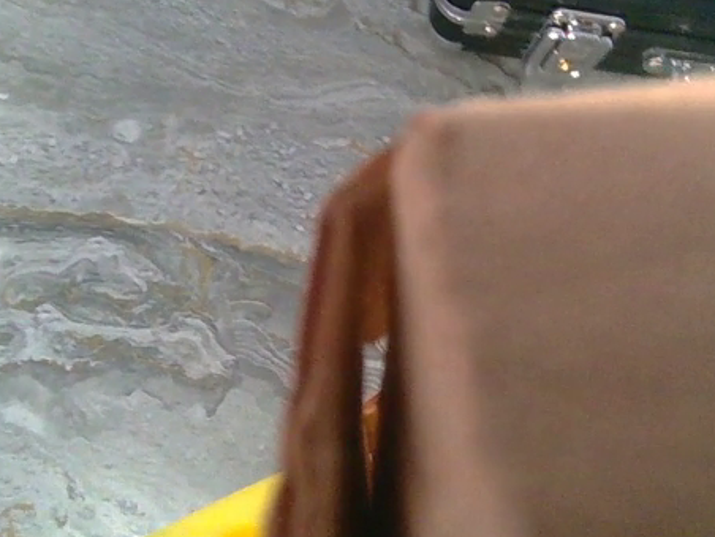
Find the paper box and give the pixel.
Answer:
(612,384)

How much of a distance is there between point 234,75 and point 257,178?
0.045 metres

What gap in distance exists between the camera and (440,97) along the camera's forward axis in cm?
25.7

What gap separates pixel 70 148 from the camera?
24.6 cm

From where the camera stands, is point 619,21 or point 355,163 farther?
point 355,163

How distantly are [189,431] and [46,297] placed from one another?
7.5 centimetres

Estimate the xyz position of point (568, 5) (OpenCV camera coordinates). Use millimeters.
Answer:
(72, -90, 209)

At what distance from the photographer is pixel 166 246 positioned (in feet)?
0.793

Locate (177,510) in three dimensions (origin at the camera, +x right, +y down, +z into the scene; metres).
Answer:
(-0.065, 0.088, 0.227)

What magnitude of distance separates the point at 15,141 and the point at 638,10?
0.238 metres

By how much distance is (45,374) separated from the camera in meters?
0.232

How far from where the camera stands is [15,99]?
0.248m

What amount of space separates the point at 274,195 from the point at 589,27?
0.430 feet

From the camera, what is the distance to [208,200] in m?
0.245

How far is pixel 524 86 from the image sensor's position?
260 mm

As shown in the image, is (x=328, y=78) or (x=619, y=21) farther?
(x=328, y=78)

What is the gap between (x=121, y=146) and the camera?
24.7 centimetres
